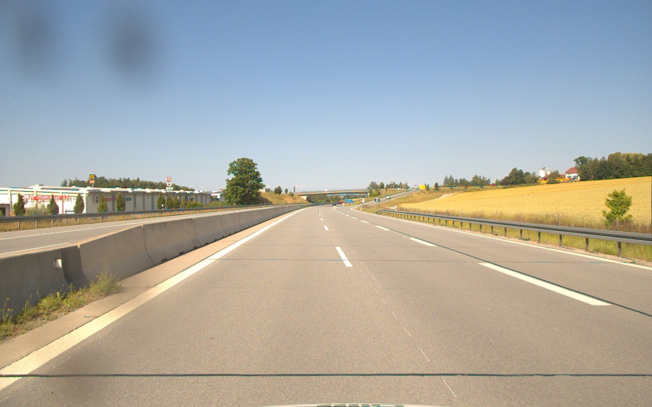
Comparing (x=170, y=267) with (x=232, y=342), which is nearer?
(x=232, y=342)

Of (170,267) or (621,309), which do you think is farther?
(170,267)

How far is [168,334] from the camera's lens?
6425mm

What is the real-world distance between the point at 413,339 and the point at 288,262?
793 cm

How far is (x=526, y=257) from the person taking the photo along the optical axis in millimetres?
15923

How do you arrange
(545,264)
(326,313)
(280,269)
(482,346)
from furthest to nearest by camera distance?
(545,264) → (280,269) → (326,313) → (482,346)

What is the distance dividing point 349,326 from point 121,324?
2900 millimetres

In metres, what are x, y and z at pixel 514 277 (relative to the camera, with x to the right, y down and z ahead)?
(3.88, 1.56, 11.61)

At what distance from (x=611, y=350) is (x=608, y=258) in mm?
11393

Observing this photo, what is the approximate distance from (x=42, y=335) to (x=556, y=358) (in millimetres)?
5652

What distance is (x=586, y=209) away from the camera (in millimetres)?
54927

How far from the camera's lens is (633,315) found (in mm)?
7685

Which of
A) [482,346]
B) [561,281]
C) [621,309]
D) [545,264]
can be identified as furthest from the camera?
[545,264]

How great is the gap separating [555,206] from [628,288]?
6171cm

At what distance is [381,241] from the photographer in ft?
72.8

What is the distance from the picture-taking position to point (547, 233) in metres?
26.5

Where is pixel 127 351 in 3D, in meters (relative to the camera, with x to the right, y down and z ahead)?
(-2.11, 1.49, 5.65)

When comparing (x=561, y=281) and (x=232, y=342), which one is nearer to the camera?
(x=232, y=342)

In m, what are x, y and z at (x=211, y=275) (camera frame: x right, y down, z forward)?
(-2.51, 1.51, 11.46)

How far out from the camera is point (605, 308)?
325 inches

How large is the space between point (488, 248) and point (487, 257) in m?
3.02

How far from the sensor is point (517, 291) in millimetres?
9765

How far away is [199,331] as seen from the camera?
21.4 ft
